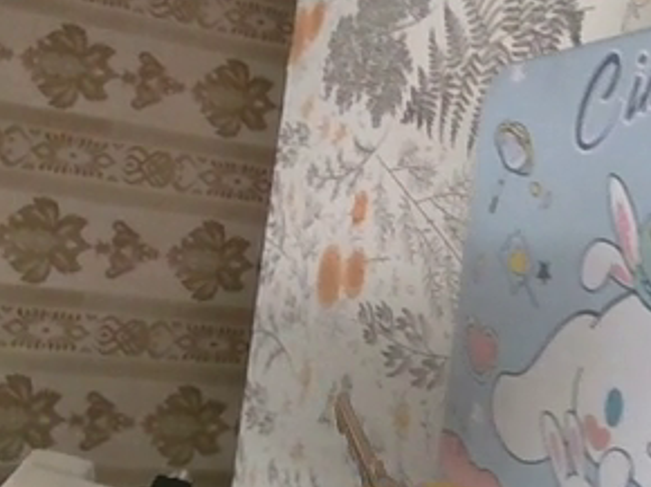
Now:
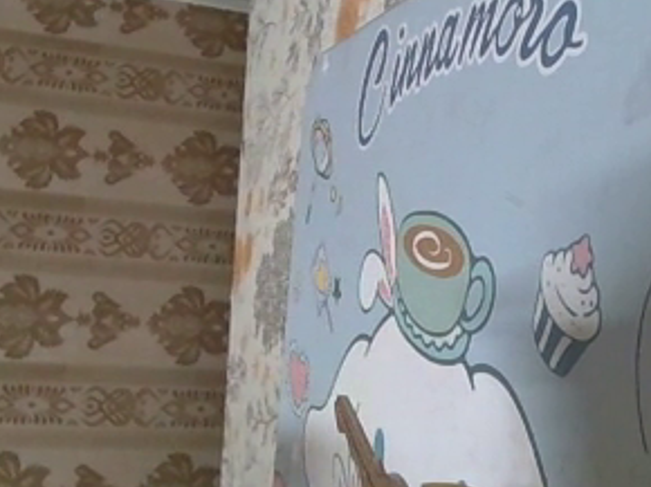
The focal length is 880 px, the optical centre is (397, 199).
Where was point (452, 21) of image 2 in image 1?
moved
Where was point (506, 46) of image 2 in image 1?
moved
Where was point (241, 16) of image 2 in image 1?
out of view
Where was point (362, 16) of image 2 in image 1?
out of view
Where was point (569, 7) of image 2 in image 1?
moved
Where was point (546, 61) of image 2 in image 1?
moved
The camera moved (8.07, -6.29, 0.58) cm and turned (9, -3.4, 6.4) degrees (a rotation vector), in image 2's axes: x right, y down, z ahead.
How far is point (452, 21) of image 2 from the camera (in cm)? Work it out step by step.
Same point in image 1: it moved, so can't triangulate
Depth: about 13.7 cm
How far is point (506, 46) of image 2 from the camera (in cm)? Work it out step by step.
Same point in image 1: it moved, so can't triangulate
Depth: about 12.0 cm
